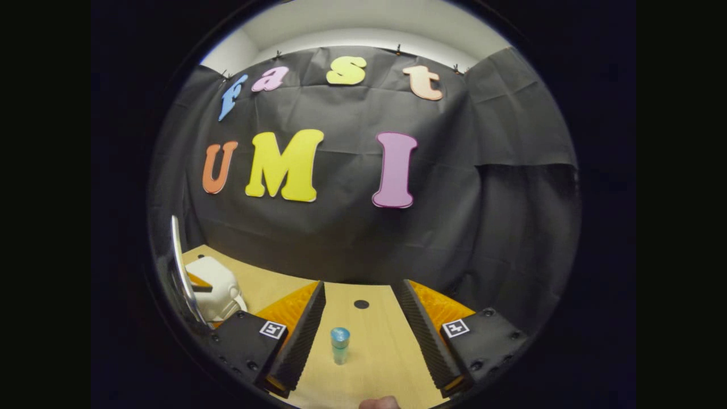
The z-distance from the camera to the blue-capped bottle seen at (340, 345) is 29.1 centimeters.
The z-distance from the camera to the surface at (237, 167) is 68.3 centimeters.
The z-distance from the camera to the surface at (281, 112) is 63.8 centimeters.
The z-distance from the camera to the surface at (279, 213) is 72.4 centimeters.
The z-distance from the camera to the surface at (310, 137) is 66.8 centimeters.
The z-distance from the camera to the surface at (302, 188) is 70.8 centimeters.
